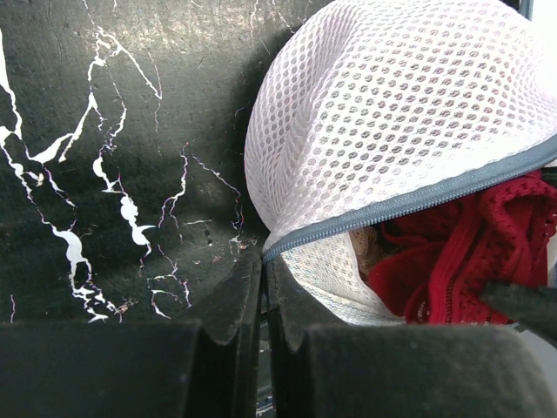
The z-distance from the camera to the spot at column 372, row 272 is 0.160 metres.
From the viewpoint of this photo, the spot at column 401, row 206 is 0.114 metres away.
Between the spot at column 414, row 255 and the spot at column 130, row 123, the one lying at greater depth is the spot at column 130, row 123.
The spot at column 70, row 320 is more remote from the camera than the spot at column 244, row 306 by 0.112 metres.
Measured from the camera, the spot at column 16, row 336 is 0.032 metres away.
